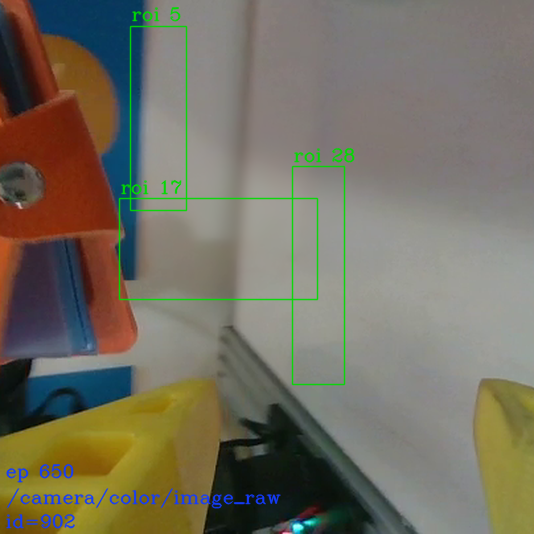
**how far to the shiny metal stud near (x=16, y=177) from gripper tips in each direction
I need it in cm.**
left: 7.5; up: 2.8; forward: 3.8

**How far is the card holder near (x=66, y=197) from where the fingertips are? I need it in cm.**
8.1

